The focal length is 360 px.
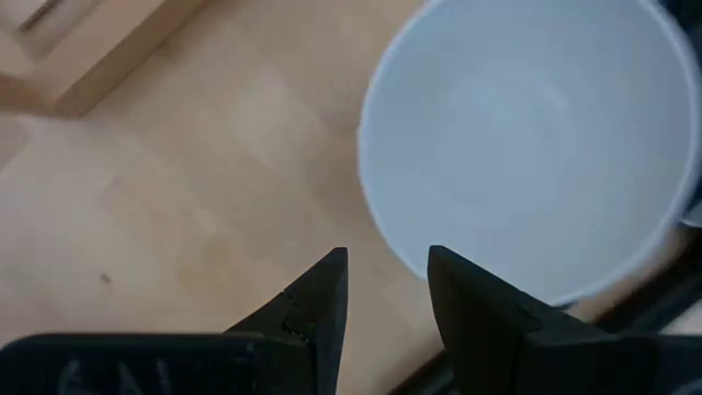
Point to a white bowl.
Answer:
[527, 131]

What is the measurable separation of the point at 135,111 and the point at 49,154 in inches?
2.43

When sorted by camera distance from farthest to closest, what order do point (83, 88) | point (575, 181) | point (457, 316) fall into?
point (575, 181), point (83, 88), point (457, 316)

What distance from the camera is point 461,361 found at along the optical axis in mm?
81

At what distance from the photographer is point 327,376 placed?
73 mm

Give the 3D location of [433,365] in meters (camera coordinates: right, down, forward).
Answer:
(0.055, 0.111, 0.236)

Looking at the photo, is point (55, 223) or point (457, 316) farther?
point (55, 223)

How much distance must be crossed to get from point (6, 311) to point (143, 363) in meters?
0.29

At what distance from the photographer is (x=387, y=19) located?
0.21 metres

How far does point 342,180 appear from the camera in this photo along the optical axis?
22.1 centimetres

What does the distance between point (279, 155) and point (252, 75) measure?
50 mm

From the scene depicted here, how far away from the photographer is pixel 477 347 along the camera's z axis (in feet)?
0.24

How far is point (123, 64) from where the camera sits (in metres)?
0.20

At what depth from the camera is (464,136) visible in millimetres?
215

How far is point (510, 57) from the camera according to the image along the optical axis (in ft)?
0.68

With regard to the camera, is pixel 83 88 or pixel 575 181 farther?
pixel 575 181

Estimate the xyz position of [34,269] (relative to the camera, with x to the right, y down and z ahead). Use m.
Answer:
(-0.208, 0.046, 0.229)

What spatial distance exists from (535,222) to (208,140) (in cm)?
20.8
